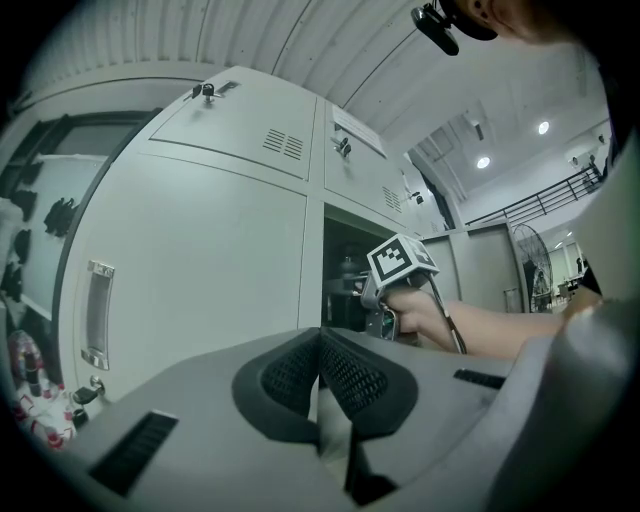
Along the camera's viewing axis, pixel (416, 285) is 22.5 cm out.
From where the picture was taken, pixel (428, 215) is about 51.5 cm away.
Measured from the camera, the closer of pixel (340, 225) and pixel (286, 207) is pixel (286, 207).
